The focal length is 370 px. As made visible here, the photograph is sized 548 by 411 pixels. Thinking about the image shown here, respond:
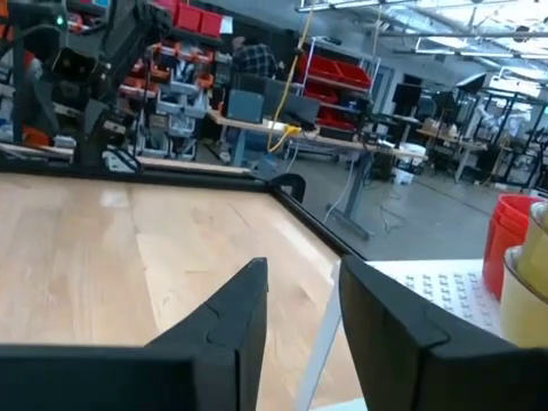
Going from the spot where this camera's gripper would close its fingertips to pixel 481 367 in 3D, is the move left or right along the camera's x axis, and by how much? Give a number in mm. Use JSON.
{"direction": "right", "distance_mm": 19}

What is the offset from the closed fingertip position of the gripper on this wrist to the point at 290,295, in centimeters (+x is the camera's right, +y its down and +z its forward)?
(1.2, 8.9, 33.5)

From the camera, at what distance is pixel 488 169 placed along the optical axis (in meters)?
5.142

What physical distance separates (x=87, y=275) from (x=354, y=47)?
5383 millimetres

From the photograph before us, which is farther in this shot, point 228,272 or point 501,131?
point 501,131

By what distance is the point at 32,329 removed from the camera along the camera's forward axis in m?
0.299

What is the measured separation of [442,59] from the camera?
5.031 meters

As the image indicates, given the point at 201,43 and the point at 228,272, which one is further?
the point at 201,43

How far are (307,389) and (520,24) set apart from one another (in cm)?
591.6

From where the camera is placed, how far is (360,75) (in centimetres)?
451.4

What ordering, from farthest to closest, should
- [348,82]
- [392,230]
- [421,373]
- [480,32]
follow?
[480,32]
[348,82]
[392,230]
[421,373]

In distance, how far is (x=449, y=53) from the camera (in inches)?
195.72

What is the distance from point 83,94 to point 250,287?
491 millimetres

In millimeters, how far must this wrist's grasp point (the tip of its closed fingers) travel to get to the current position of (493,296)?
195

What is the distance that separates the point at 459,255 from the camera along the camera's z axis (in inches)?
125.03

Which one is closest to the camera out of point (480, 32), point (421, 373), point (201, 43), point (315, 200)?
point (421, 373)

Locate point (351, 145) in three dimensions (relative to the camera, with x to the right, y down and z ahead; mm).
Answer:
(566, -442, 2737)

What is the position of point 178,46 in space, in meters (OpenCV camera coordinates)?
(-0.543, -0.904, 2.074)

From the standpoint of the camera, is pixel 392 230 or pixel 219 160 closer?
pixel 392 230

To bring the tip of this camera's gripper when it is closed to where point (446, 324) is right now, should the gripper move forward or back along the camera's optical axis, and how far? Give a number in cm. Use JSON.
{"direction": "back", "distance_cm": 4.4}

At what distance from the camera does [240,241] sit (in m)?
0.551

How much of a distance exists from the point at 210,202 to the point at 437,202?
4682 millimetres

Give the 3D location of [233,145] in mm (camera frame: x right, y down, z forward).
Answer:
(-318, -465, 2860)

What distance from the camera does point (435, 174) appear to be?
17.418ft

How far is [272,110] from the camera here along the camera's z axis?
251.6cm

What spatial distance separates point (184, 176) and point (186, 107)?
1607 mm

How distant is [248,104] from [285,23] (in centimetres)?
306.2
